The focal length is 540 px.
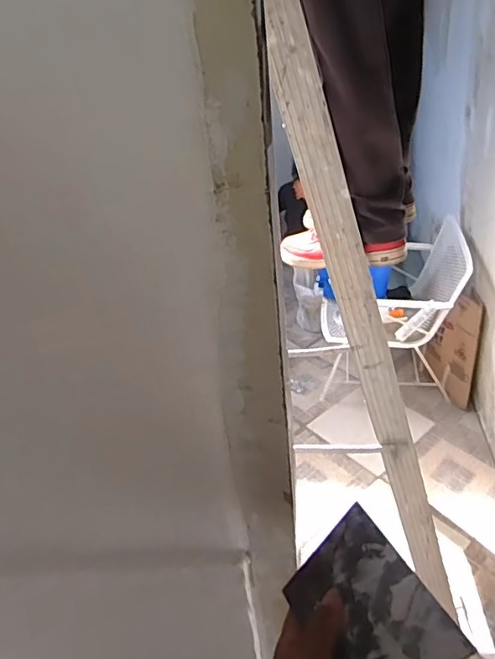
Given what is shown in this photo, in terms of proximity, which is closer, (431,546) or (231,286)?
(231,286)

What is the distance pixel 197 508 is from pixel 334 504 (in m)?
2.102

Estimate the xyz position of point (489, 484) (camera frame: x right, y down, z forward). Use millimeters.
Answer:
(1100, 700, 2419)

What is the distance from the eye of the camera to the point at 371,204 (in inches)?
38.78

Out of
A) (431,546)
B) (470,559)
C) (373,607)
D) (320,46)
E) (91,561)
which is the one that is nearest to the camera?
(373,607)

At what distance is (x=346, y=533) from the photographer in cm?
49.9

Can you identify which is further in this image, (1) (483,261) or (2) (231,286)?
(1) (483,261)

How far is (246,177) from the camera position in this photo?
33.1 centimetres

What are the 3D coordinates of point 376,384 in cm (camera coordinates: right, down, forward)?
(29.3, 12.3, 121.4)

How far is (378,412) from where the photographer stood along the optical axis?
49.71 inches

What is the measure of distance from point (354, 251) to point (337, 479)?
5.614 ft

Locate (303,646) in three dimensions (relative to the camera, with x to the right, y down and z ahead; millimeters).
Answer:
(46, 250, 448)

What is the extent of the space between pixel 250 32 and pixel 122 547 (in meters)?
0.466

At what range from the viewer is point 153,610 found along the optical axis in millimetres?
1142

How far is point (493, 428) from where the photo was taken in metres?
2.623

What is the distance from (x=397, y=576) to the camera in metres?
0.451

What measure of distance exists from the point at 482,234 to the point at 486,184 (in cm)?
25.2

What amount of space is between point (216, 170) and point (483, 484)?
97.72 inches

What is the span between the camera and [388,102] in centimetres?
88.4

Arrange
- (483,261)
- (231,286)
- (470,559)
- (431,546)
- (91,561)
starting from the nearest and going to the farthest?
1. (231,286)
2. (91,561)
3. (431,546)
4. (470,559)
5. (483,261)

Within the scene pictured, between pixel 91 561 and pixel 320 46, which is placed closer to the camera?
pixel 91 561

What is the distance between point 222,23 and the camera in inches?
11.14

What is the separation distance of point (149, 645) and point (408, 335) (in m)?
1.917
